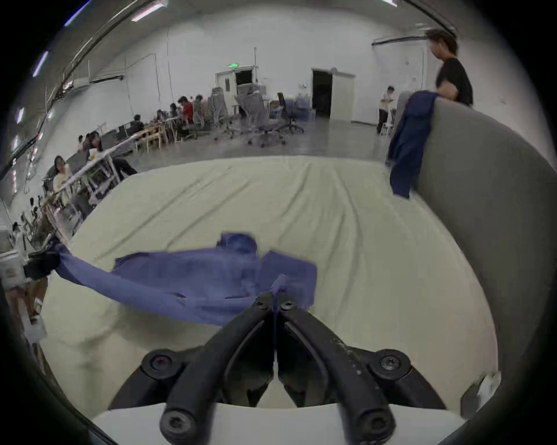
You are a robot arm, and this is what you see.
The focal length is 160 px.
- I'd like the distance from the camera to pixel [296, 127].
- Along the camera's viewing axis, pixel [296, 127] is 348 cm out.
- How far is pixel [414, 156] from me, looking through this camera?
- The distance from the camera to pixel [414, 156] is 55 cm.
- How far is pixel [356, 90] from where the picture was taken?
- Judging by eye, pixel [356, 90] is 456 cm from the camera.
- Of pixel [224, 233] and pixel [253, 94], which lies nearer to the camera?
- Of pixel [224, 233] and pixel [253, 94], the shallower in depth is pixel [224, 233].
